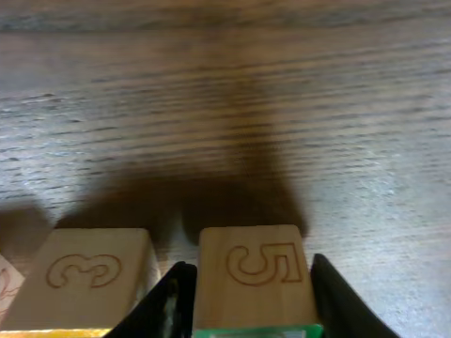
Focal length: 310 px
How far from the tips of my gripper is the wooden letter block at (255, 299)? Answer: 0.022 m
